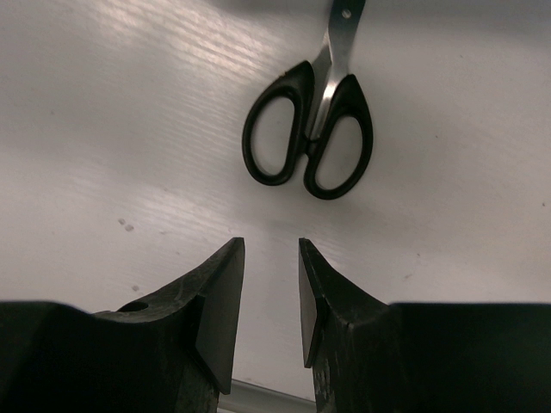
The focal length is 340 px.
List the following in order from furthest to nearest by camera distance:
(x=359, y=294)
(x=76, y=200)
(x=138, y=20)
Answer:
1. (x=76, y=200)
2. (x=138, y=20)
3. (x=359, y=294)

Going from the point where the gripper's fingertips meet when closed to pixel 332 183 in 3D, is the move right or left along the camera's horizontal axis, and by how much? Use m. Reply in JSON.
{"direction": "right", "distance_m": 0.032}

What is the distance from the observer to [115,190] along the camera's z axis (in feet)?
0.589

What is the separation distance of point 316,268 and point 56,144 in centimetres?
15.1

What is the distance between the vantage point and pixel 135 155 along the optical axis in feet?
0.570

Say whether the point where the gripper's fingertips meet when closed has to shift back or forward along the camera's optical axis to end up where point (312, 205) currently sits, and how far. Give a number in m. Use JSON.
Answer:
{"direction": "forward", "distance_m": 0.035}

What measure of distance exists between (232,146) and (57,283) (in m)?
0.134

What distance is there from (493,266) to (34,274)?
0.269m

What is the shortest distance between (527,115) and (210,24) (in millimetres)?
163

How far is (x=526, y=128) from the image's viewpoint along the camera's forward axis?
17.2 cm

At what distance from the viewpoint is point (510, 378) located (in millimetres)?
29

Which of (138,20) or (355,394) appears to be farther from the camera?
(138,20)

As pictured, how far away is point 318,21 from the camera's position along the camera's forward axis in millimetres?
155

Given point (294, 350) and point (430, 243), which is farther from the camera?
point (294, 350)

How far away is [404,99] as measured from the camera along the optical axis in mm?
167

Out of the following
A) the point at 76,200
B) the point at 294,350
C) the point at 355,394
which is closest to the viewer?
the point at 355,394

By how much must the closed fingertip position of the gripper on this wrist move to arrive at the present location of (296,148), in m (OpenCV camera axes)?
(0.013, -0.047, 0.019)

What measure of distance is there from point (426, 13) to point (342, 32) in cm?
4.0

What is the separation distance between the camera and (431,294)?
20.3 cm

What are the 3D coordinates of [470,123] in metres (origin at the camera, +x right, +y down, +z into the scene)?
(0.096, -0.041, 0.171)

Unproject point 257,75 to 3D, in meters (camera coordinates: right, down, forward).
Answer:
(-0.012, -0.062, 0.162)

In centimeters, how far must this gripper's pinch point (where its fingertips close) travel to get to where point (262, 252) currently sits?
4.5

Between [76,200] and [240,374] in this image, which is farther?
[240,374]

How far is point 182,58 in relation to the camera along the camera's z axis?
0.160 metres

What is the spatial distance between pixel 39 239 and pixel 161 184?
7.9cm

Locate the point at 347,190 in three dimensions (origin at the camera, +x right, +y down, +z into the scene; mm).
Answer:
(34, -7, 179)

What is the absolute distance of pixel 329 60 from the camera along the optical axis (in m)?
0.159
